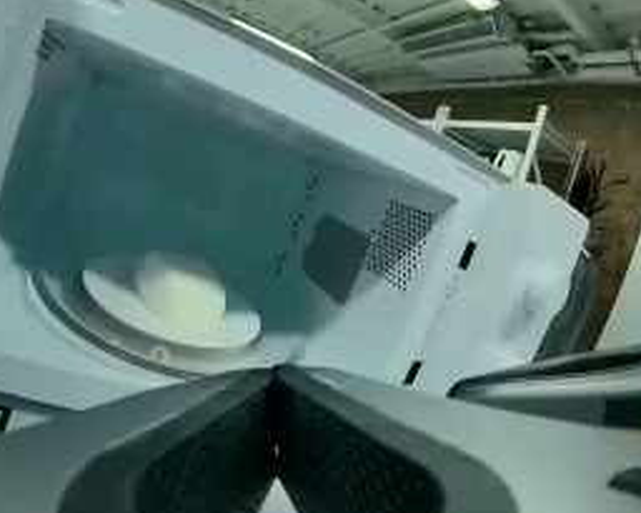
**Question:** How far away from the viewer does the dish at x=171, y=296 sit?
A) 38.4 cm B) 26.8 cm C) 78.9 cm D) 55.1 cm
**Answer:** B)

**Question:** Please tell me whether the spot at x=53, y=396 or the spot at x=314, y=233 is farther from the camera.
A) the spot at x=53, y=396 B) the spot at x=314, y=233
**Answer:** B)

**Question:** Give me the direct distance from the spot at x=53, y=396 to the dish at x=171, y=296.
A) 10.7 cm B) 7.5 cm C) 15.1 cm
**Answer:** A)

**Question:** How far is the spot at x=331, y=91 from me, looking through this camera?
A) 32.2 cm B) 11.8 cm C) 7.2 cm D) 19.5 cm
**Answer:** D)

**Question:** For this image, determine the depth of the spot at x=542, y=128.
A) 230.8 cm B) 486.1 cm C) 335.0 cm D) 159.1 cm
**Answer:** A)

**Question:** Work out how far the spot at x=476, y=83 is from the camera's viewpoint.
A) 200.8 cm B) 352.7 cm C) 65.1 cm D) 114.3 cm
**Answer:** B)

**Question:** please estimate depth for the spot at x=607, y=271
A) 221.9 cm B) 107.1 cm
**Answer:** A)

